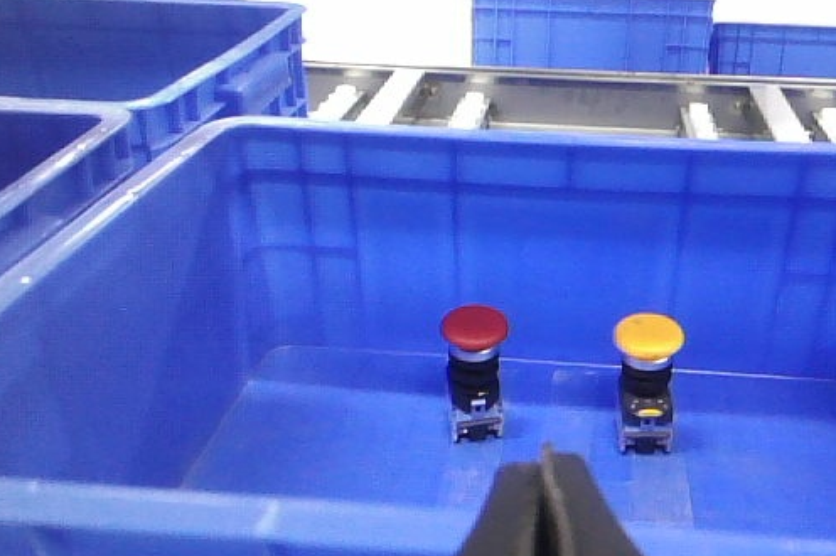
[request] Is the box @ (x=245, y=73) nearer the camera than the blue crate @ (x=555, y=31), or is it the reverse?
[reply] The box.
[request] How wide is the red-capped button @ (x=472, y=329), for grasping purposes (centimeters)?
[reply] Roughly 3.7 centimetres.
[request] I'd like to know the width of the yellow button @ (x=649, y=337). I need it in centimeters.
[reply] Roughly 3.7 centimetres.
